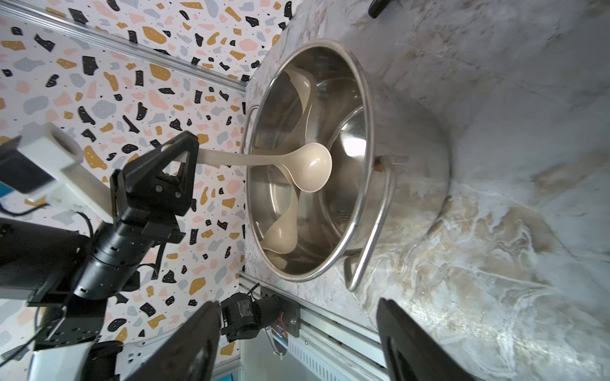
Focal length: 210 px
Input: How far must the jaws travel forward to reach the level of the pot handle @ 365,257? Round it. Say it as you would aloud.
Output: five centimetres
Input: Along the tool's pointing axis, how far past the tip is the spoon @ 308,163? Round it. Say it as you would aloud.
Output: twenty-eight centimetres
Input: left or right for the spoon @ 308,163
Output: right
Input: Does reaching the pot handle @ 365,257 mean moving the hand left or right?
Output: right
